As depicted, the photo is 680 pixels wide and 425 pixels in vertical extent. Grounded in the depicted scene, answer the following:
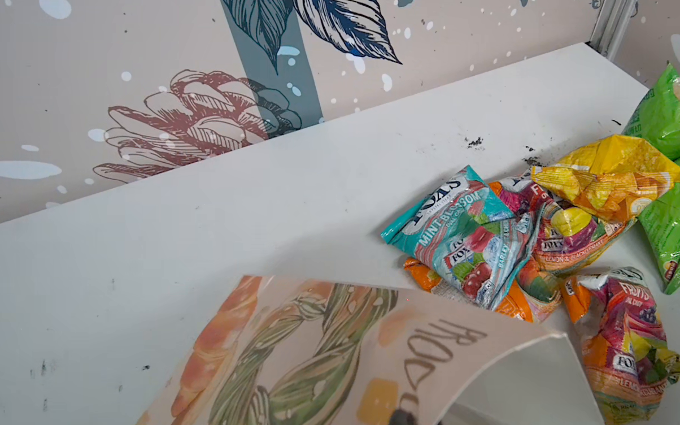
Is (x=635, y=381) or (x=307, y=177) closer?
(x=635, y=381)

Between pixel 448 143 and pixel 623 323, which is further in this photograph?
pixel 448 143

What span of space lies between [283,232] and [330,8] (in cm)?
28.4

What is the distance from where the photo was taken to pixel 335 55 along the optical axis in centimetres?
56.2

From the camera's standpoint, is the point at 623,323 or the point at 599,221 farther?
the point at 599,221

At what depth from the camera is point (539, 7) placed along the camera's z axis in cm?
60.1

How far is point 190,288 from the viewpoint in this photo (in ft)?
1.508

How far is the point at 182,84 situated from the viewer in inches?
20.87

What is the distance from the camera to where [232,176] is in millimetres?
559

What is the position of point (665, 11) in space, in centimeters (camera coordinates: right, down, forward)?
(54.6, -31.8, 54.8)

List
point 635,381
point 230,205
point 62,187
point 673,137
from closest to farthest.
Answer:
point 635,381 → point 673,137 → point 230,205 → point 62,187

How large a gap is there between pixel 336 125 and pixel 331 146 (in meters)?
0.044

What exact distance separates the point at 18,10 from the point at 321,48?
30.8 centimetres

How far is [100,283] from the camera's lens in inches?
18.99

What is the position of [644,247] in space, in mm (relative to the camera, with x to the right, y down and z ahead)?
(357, 39, 390)

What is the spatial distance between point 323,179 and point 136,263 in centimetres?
23.3

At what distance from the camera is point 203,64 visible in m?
0.522

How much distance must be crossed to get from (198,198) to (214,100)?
0.126m

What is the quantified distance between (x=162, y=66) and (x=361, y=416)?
1.655 ft

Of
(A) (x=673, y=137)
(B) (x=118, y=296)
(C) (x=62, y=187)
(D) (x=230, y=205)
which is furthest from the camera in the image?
(C) (x=62, y=187)

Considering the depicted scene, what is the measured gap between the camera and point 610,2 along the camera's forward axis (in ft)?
2.033

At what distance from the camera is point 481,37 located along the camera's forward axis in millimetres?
609

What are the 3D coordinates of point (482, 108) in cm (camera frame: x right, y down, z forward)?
(22.9, -15.6, 57.8)
